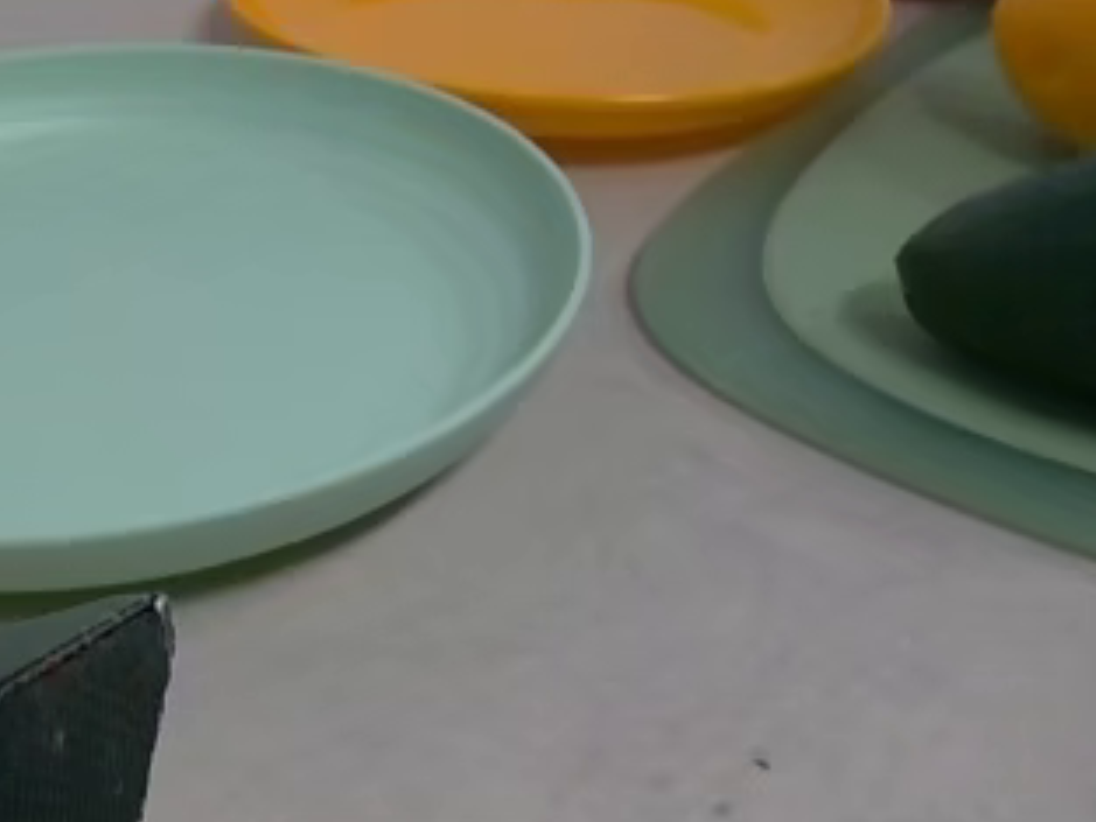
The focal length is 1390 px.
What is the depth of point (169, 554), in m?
0.201
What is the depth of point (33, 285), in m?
0.276
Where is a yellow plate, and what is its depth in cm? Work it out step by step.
Position in the image: (583, 8)
Opposite edges: (236, 12), (887, 12)
Apparent size = 887 - 236 = 651 px
Physical size ≈ 17.6 cm
Distance = focal length · physical size / apparent size = 1390 · 17.6 / 651 = 37.6 cm
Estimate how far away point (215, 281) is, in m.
0.279
